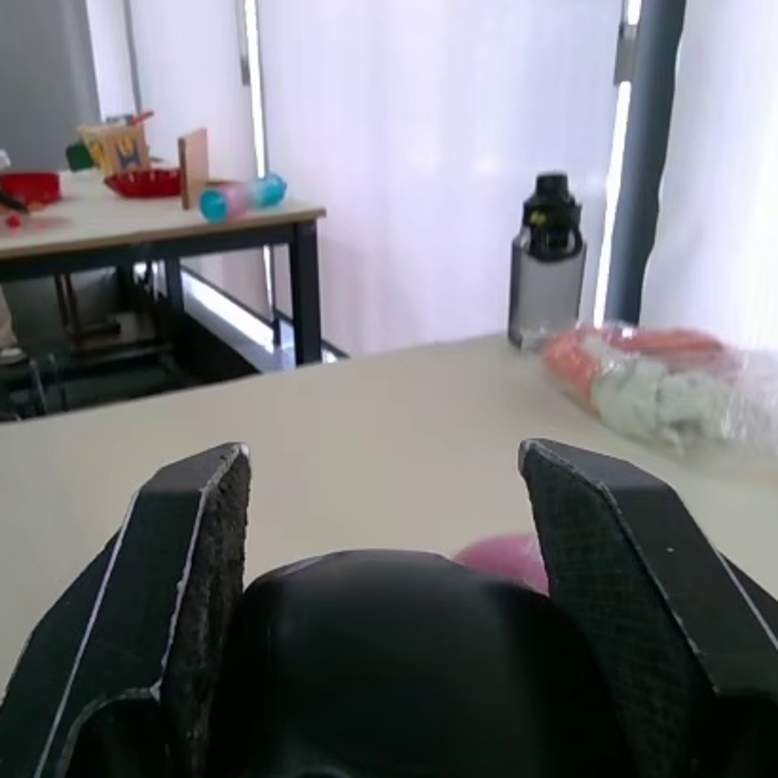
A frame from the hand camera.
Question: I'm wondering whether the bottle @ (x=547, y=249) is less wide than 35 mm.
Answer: Nope

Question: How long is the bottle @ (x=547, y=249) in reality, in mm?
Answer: around 206 mm

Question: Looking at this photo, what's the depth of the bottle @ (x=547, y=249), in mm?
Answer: Maybe 881 mm.

